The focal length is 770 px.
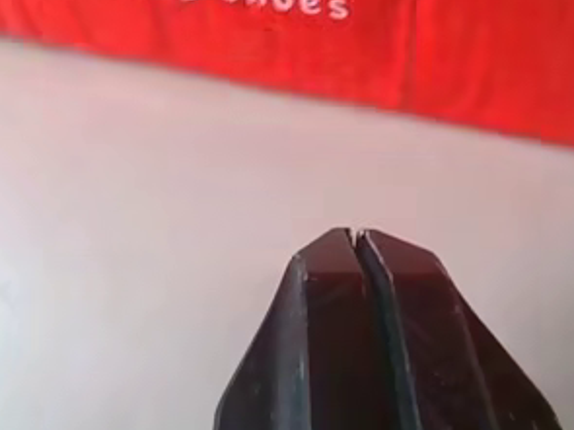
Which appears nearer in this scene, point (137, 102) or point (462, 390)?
point (462, 390)

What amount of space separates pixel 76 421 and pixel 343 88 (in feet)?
0.263

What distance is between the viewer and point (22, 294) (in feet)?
0.447

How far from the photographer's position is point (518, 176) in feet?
0.463

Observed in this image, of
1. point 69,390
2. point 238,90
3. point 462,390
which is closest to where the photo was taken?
point 462,390

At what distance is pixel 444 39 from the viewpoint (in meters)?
0.136

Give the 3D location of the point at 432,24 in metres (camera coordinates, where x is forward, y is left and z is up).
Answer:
(0.133, -0.025, 0.033)

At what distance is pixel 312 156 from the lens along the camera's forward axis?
0.484 feet

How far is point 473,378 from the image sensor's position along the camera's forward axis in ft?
0.214

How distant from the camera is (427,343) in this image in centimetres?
6.7

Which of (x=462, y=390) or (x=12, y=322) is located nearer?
(x=462, y=390)

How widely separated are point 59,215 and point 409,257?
3.39 inches

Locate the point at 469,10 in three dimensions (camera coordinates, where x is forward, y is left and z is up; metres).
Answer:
(0.129, -0.031, 0.034)

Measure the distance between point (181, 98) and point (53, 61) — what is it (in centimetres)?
3.2

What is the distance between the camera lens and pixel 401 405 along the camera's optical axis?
2.50 inches

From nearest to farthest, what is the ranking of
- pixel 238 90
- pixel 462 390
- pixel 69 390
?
pixel 462 390
pixel 69 390
pixel 238 90

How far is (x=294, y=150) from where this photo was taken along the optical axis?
148 millimetres

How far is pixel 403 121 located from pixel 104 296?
0.216ft

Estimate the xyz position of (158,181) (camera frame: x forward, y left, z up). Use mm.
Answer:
(146, 24, 6)

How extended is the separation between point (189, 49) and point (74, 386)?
0.071 meters

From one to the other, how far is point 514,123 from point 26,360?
0.325 feet

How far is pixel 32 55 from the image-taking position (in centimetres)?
16.9
